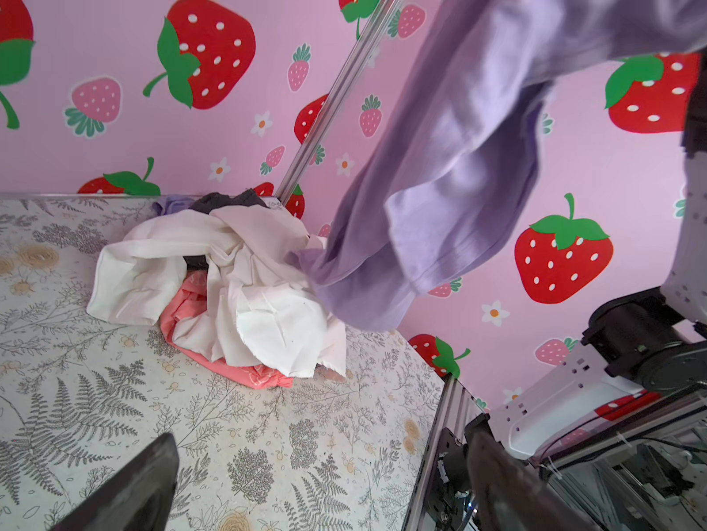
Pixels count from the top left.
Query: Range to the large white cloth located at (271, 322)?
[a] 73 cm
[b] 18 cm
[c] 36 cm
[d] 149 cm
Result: [c] 36 cm
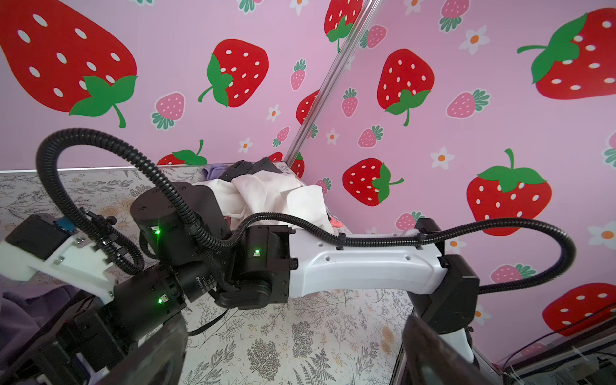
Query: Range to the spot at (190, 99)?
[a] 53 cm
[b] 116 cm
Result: [a] 53 cm
